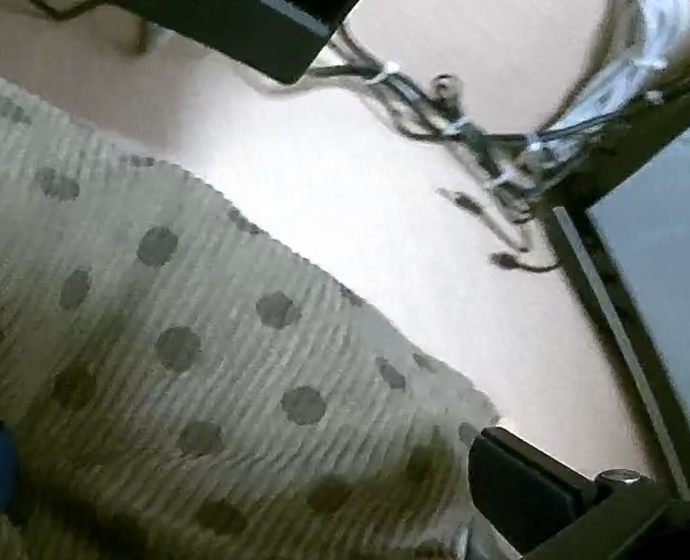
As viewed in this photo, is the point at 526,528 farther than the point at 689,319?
No

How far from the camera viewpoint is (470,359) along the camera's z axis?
34.4 centimetres

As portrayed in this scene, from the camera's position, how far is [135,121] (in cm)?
26.2

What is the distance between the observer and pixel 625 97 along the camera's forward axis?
1.651ft

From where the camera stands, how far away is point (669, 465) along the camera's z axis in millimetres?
416

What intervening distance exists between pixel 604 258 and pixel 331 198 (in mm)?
245

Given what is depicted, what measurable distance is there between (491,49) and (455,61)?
0.028m

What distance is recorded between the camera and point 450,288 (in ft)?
1.208

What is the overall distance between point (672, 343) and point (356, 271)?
0.825 feet

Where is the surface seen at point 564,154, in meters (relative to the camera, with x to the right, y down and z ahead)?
(0.172, -0.095, 0.530)

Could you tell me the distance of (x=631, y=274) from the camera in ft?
1.539

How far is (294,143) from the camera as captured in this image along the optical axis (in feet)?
1.111

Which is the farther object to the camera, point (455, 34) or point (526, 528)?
point (455, 34)

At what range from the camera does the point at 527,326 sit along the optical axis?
413 millimetres

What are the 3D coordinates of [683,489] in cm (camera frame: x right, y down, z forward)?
(21.8, 13.0, 40.3)

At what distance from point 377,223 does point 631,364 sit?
221mm

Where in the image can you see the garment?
(145, 319)

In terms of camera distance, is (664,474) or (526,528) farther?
(664,474)
